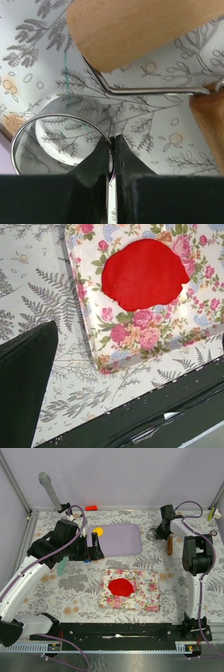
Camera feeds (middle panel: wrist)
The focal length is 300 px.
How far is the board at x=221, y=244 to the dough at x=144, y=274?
Straight-line distance, the board at x=221, y=244 to the dough at x=144, y=274: 13.8 centimeters.
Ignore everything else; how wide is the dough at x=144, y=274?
To grasp the dough at x=144, y=274, the gripper must open about 11.4 centimeters.
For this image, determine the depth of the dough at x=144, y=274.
From the look of it, the dough at x=144, y=274 is 40.7 centimeters from the camera.
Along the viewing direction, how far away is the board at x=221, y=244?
The board at x=221, y=244 lies at roughly 45.6 centimeters from the camera.
